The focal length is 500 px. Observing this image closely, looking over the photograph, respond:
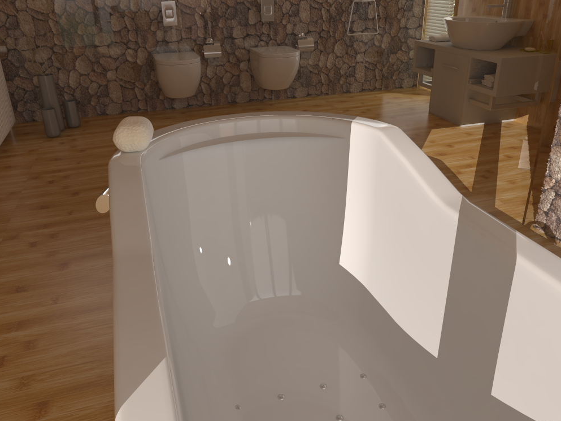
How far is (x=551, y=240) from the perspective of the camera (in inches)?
89.3

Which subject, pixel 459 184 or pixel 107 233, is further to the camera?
pixel 459 184

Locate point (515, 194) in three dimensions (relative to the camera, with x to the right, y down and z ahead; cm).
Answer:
(130, -9, 277)

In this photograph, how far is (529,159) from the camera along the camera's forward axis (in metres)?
3.01

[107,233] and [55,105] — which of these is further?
[55,105]

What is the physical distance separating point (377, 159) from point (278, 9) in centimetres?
351

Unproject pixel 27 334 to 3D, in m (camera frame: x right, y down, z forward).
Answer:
(-0.89, 0.44, 1.76)

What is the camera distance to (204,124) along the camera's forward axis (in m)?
1.63

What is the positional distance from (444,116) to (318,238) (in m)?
2.83

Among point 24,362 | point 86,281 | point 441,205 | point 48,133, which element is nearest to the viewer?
point 441,205

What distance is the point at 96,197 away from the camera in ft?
9.35

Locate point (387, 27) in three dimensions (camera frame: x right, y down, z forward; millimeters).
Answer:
(1066, -1818, 4978)

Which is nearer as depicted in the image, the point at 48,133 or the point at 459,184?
the point at 459,184

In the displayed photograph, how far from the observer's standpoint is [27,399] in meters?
1.49

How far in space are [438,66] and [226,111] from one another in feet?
6.13

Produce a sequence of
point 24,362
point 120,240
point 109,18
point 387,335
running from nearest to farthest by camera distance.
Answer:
point 120,240 < point 387,335 < point 24,362 < point 109,18

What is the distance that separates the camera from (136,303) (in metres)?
0.90

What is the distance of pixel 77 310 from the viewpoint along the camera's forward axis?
1883 mm

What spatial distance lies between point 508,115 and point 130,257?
3.80 m

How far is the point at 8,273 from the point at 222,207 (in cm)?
108

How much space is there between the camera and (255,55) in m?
4.48

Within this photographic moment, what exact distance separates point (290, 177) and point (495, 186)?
1635 mm

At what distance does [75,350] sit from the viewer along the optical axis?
1681 millimetres
